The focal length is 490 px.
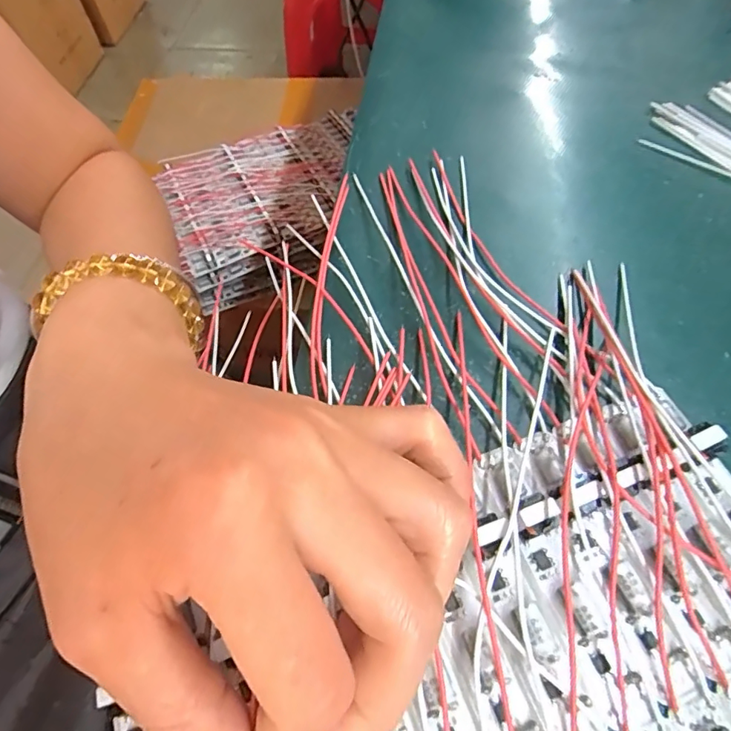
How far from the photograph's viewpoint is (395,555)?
111 mm

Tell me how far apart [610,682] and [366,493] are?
87 millimetres

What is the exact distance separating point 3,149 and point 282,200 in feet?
1.02

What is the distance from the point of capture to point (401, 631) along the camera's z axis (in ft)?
0.35

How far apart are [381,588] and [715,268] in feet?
0.60

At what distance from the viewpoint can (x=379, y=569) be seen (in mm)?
109

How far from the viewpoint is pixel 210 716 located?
4.29 inches

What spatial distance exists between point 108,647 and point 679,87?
322 mm

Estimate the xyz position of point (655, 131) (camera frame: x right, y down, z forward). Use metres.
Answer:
(0.137, -0.112, 0.233)

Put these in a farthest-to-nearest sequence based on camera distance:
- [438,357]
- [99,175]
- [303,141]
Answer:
[303,141] → [99,175] → [438,357]

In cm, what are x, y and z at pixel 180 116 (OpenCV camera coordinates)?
(-33.9, -45.6, 84.4)

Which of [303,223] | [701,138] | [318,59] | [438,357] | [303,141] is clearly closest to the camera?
[438,357]

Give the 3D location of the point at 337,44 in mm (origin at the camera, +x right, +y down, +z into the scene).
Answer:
(-88, -956, 1383)

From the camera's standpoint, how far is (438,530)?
120 mm

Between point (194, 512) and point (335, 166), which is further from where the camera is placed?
point (335, 166)

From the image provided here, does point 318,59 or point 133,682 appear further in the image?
point 318,59

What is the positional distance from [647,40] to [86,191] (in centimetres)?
32.9

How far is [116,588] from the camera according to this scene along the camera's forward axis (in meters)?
0.10

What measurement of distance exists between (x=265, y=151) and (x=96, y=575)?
0.59m

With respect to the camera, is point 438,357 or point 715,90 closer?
point 438,357

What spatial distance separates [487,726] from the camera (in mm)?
137

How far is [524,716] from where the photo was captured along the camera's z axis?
0.14 m

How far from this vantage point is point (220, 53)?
5.345 ft
